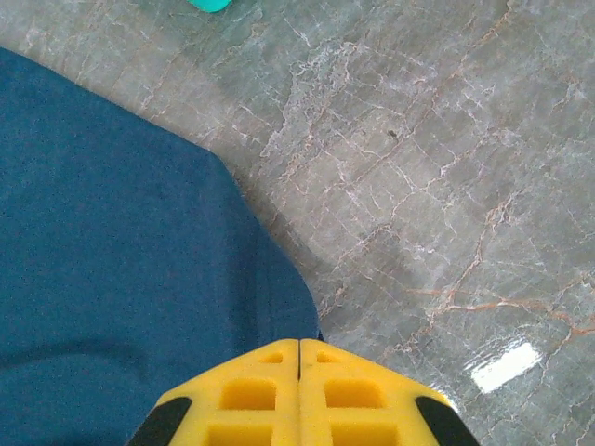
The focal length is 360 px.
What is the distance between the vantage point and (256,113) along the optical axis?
0.828 ft

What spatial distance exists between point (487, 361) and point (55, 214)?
32.3 cm

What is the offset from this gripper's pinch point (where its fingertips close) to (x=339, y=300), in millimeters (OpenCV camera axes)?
(24, 17, 141)

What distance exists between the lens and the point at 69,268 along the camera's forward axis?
0.898 ft

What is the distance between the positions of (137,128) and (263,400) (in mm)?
248

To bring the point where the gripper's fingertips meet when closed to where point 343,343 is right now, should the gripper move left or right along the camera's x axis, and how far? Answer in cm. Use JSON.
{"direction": "right", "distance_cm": 2.7}

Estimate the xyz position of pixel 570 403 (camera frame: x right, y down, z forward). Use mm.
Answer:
(153, 105, 205)

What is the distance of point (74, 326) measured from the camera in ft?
0.89

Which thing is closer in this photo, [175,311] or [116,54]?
[175,311]

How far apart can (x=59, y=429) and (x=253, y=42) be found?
1.036 ft

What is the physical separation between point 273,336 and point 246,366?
17.0cm

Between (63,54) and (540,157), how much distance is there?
354 mm

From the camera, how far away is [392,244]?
0.753 ft

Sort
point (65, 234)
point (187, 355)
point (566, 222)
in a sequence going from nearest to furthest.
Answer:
point (566, 222) → point (187, 355) → point (65, 234)

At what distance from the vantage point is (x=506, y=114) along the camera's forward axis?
21.9 cm

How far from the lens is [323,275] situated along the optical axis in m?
0.24

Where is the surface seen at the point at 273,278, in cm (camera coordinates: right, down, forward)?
(-1.8, 3.8, 23.9)

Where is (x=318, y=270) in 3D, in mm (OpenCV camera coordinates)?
(11, 33, 238)

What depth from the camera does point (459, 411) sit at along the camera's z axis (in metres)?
0.22

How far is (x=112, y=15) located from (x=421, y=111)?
0.809 feet

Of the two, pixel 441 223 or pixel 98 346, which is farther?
pixel 98 346

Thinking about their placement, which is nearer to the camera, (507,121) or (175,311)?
(507,121)

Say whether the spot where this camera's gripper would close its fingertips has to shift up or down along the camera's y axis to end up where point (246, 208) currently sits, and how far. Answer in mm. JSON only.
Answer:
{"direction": "up", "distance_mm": 43}

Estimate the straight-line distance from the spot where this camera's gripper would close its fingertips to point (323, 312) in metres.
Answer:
0.15

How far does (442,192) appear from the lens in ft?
0.74

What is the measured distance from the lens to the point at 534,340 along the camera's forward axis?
0.21 m

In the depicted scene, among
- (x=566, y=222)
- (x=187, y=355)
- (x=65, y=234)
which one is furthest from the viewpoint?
(x=65, y=234)
